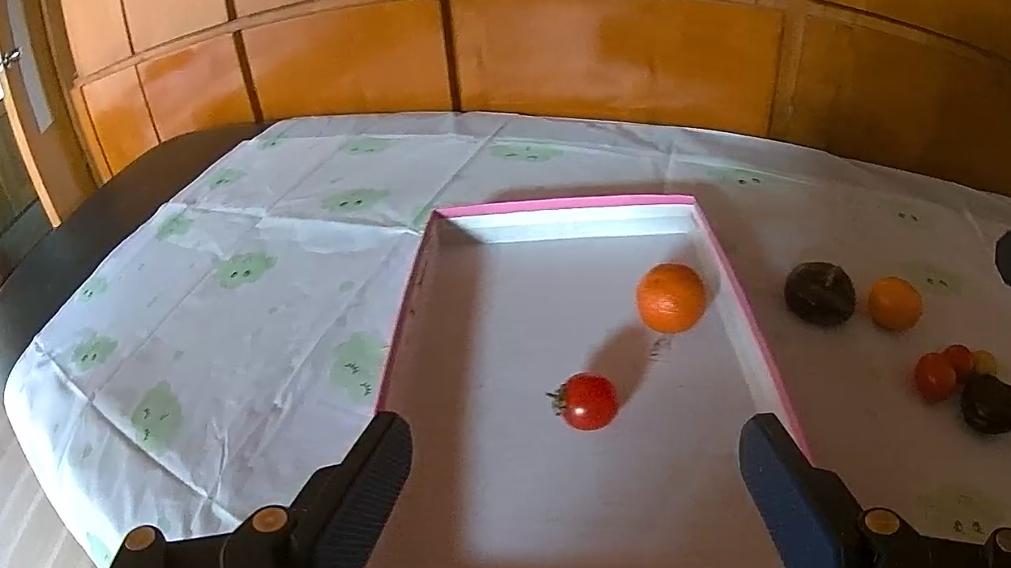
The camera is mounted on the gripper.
<question>Is the shallow pink-rimmed white cardboard tray at (408, 331) found to the left or right of the small red tomato at (590, 400) in this wrist-cam image?</question>
<answer>Left</answer>
<question>Moving the round orange at (670, 297) horizontally to reach the shallow pink-rimmed white cardboard tray at (408, 331): right or left?</question>
<answer>Left</answer>
<question>In the camera image, is the round orange at (670, 297) up or down from the small red tomato at (590, 400)?</question>
<answer>Up</answer>
